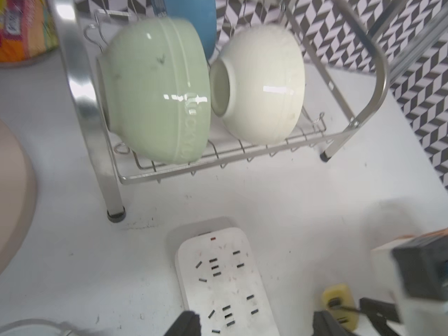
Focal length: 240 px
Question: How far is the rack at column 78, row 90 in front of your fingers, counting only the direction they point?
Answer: 3.1 inches

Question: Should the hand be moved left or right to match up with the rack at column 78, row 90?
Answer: left

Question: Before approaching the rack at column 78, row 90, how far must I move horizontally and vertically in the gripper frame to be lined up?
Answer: left by 3.5 inches and up by 2.6 inches

